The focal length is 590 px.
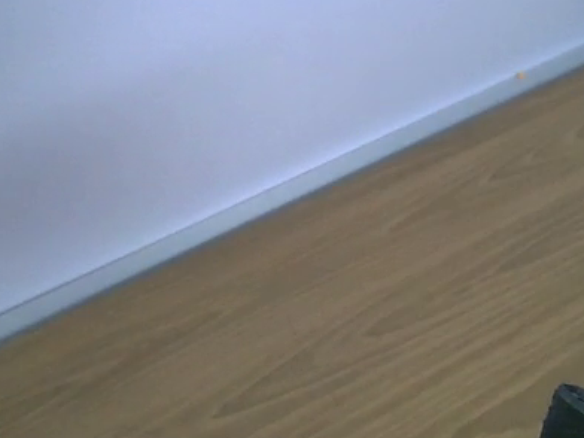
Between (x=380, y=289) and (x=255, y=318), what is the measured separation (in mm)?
99

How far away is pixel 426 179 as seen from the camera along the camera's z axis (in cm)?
51.1

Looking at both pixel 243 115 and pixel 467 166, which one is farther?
pixel 467 166

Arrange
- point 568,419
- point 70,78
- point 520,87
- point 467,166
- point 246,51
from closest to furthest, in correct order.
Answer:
point 568,419
point 70,78
point 246,51
point 467,166
point 520,87

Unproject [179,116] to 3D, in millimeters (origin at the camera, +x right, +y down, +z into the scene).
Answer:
(-76, -69, 390)

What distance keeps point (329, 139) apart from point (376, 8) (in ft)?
0.42

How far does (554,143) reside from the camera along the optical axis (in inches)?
20.70

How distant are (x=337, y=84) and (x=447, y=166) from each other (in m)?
0.14

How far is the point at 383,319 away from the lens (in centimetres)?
44.6

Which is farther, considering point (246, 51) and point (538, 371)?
point (538, 371)

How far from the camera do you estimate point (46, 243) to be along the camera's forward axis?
1.392ft

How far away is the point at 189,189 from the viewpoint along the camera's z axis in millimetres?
460

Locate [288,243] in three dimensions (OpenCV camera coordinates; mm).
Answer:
(-4, 20, 483)

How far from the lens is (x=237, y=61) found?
377 mm

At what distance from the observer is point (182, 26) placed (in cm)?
33.2

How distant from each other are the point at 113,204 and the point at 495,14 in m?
0.34

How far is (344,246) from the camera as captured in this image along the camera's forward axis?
0.48 metres

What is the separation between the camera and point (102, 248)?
463 millimetres

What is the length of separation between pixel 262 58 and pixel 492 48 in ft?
0.79

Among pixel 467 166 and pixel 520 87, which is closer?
pixel 467 166

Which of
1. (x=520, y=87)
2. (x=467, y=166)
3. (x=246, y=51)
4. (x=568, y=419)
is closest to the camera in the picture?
(x=568, y=419)

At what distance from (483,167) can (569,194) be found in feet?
0.24

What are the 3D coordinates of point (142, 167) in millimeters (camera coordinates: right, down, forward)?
(-107, -37, 411)
